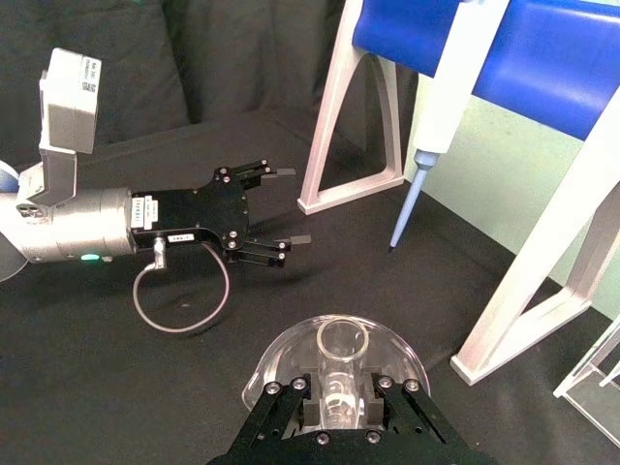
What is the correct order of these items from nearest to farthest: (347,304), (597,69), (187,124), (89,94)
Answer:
(89,94) → (597,69) → (347,304) → (187,124)

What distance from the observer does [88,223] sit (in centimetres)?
29.4

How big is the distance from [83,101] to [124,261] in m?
0.282

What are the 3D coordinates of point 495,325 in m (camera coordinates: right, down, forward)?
(0.146, 0.072, 0.298)

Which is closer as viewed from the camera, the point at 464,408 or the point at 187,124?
the point at 464,408

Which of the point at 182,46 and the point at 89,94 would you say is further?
the point at 182,46

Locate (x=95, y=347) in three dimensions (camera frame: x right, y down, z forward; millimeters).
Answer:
(-200, 107, 355)

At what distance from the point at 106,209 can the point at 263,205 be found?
0.806 ft

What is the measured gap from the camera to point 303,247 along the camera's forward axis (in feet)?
1.511

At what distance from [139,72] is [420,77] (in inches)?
21.55

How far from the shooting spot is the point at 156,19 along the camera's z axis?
0.589 m

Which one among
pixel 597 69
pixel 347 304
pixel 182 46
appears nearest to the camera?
pixel 597 69

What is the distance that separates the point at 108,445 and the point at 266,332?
0.501 feet

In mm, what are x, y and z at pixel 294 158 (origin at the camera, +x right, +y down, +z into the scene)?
(-23, -122, 625)

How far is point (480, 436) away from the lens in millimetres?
301

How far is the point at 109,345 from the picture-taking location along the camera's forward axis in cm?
35.7

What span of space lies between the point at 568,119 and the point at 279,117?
0.571 m

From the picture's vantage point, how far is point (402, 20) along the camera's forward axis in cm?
34.2

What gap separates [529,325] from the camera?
360 mm

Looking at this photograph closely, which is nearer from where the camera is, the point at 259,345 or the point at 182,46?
the point at 259,345

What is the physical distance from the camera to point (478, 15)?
0.249 metres

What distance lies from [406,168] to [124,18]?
643 mm

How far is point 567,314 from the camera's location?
0.370 metres
